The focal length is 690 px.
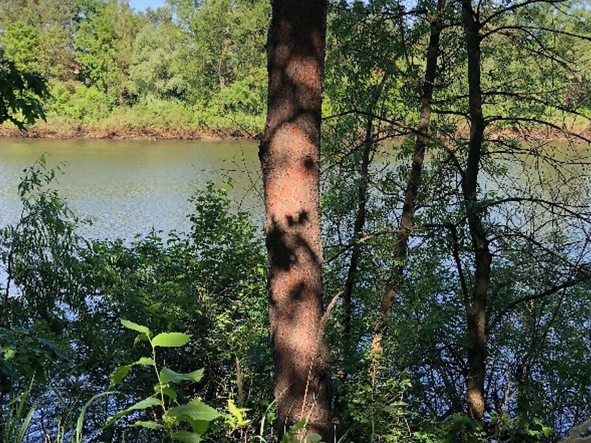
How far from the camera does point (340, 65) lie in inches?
254

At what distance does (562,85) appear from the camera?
536 cm

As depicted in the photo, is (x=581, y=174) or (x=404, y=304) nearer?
(x=581, y=174)

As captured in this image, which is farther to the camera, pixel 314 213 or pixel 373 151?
pixel 373 151

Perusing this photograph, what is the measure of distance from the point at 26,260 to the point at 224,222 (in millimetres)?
2750

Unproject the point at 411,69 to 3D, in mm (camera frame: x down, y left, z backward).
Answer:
(-1470, -1124, -6608)

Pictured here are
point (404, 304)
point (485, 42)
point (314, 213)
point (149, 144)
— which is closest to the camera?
point (314, 213)

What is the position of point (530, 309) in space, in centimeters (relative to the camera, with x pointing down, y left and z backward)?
(90, -239, -682)

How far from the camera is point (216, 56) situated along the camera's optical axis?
115ft

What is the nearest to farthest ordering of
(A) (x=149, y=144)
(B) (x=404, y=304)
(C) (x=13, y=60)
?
(C) (x=13, y=60) → (B) (x=404, y=304) → (A) (x=149, y=144)

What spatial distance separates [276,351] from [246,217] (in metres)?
4.98

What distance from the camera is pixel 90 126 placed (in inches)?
1413

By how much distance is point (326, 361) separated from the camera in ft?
11.4

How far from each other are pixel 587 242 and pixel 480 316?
109 centimetres

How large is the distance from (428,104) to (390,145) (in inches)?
25.8

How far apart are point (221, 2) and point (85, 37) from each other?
18926 mm

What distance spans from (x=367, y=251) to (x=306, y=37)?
2.98 metres

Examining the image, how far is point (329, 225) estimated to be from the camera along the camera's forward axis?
293 inches

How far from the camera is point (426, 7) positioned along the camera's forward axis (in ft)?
19.5

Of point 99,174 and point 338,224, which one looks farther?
point 99,174

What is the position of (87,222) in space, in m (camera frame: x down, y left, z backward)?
(0.01, 2.71, -9.26)

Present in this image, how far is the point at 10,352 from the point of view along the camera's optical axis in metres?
3.07

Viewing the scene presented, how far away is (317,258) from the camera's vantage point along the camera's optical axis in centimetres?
353
